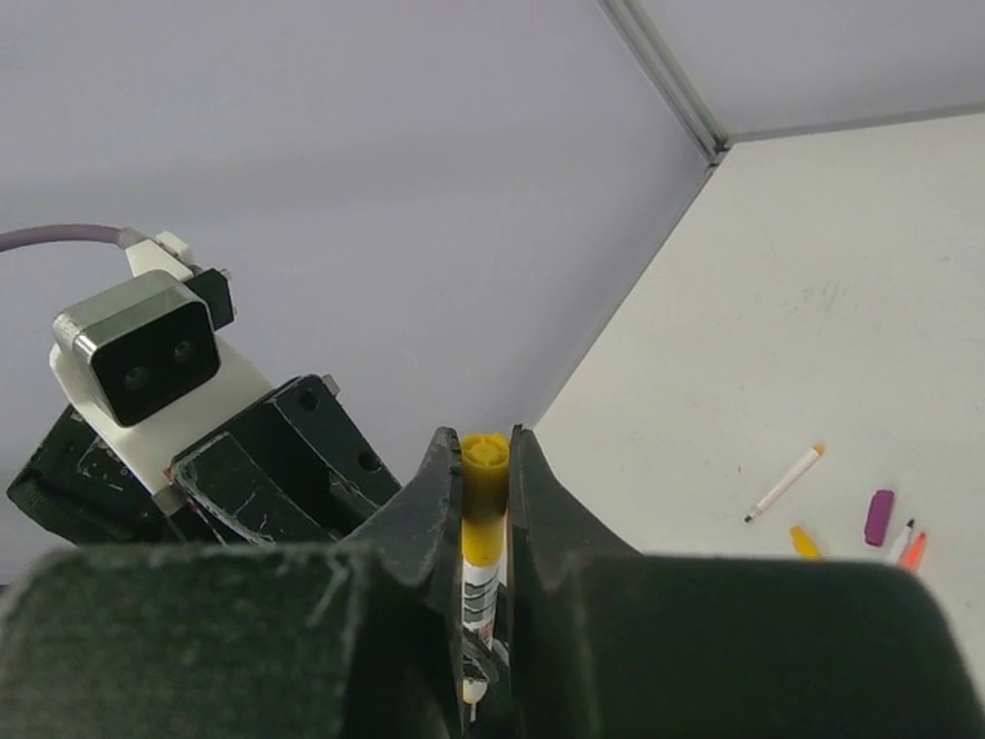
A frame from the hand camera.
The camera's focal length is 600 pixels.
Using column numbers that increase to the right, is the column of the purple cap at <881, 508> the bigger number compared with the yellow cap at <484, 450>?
yes
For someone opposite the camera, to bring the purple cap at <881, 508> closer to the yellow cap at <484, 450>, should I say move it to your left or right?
right
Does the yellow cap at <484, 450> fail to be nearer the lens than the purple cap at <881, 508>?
no
